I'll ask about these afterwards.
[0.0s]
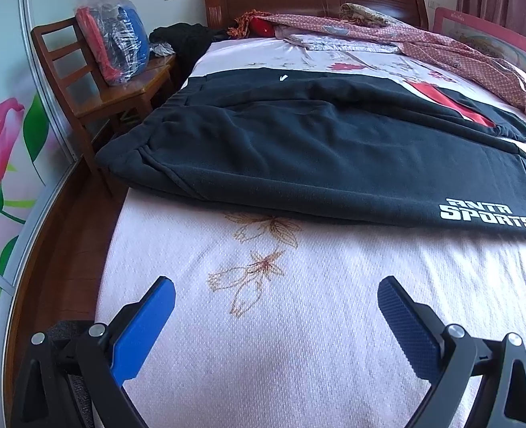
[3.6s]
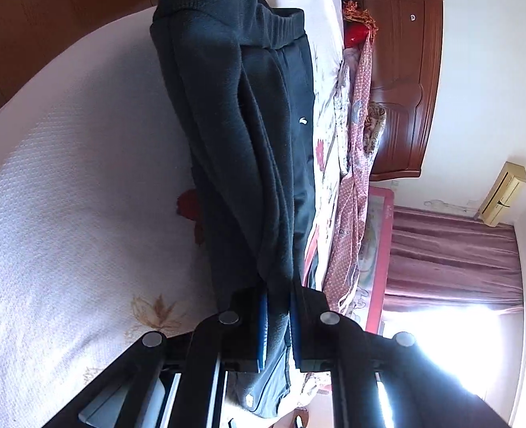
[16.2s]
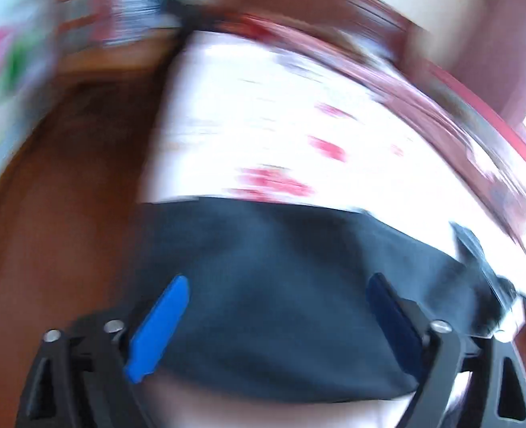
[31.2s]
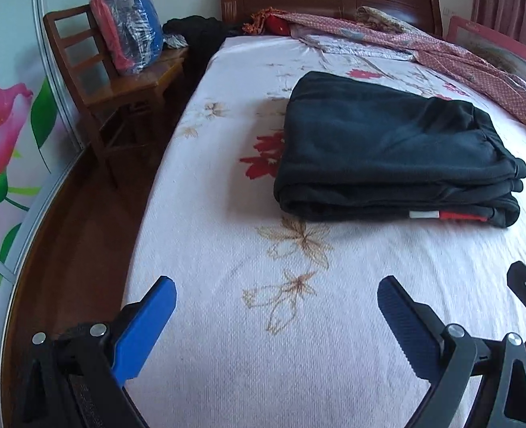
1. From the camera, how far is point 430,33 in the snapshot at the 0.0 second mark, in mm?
About 726 mm.
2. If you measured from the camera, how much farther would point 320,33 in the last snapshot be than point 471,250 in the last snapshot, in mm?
About 781 mm.
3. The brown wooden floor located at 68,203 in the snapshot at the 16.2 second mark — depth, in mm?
About 759 mm.
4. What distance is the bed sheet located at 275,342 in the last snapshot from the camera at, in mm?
About 141 mm.
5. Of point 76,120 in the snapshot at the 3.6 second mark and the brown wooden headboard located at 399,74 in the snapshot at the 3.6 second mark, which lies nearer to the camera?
Point 76,120 in the snapshot at the 3.6 second mark.
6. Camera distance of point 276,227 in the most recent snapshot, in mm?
About 206 mm.
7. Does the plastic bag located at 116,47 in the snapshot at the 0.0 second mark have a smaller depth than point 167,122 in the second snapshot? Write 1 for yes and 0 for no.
0
